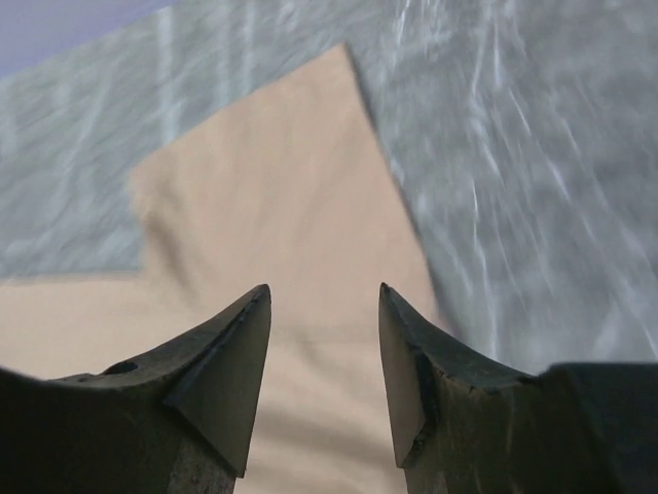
Query: What's the z-distance of the spot at x=79, y=212 from the camera?
1) 31.2 cm 2) 50.6 cm
Result: 1) 31.2 cm
Query: How far is the spot at x=39, y=170 away from the spot at x=565, y=107?
1) 15.8 cm 2) 37.5 cm 3) 24.3 cm 4) 57.7 cm
Result: 2) 37.5 cm
Query: Depth estimate for the spot at x=298, y=282, please.
1) 52.3 cm 2) 27.7 cm 3) 7.8 cm 4) 14.7 cm
Result: 2) 27.7 cm
Query: Is it the case that the spot at x=301, y=234 is closer to the camera than the spot at x=565, y=107?
1) Yes 2) No
Result: 2) No
Query: From where the camera sits, does the spot at x=555, y=89 lie nearer than the spot at x=74, y=157?
1) No 2) Yes
Result: 2) Yes
Query: Between the spot at x=555, y=89 and the spot at x=298, y=282, what's the distance?
1) 39.4 cm 2) 80.0 cm 3) 19.4 cm
Result: 3) 19.4 cm
Query: Distance between the spot at x=79, y=212 and the spot at x=301, y=234 please
1) 5.6 cm 2) 10.1 cm 3) 18.2 cm
Result: 3) 18.2 cm
Query: Depth estimate for the spot at x=39, y=170, please.
1) 16.5 cm 2) 8.6 cm 3) 4.5 cm 4) 31.5 cm
Result: 4) 31.5 cm
